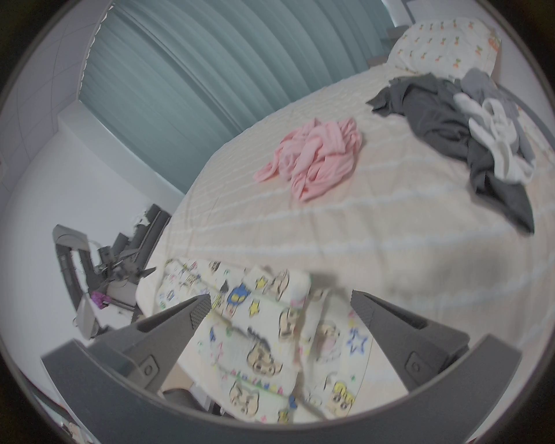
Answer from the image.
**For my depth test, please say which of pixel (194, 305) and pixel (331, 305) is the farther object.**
The more distant is pixel (331, 305).

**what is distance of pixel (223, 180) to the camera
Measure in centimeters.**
About 68 cm from the camera.

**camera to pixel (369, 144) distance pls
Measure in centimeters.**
28 cm from the camera.

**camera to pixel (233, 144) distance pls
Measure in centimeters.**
Close to 109 cm.

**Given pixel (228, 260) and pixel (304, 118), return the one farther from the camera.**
Pixel (304, 118) is deeper.

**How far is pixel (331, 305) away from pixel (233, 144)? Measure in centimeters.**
About 126 cm, straight-line.

